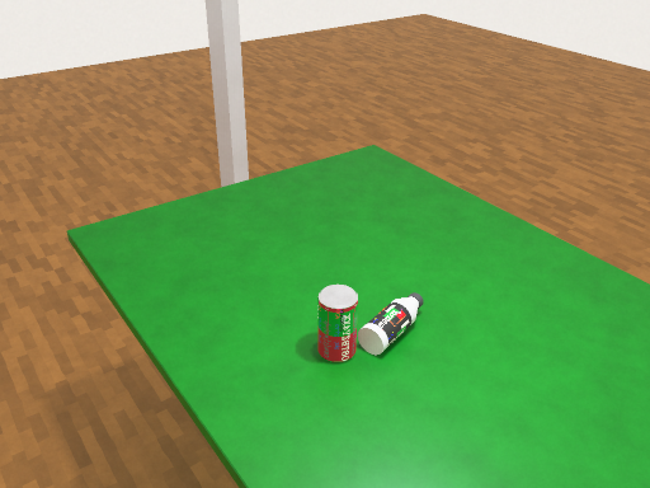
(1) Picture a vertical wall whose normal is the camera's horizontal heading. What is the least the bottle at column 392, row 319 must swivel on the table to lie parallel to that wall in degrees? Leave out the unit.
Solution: 52
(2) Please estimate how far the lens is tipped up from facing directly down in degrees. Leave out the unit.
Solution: 59
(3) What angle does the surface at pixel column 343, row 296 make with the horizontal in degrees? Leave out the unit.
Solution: 0
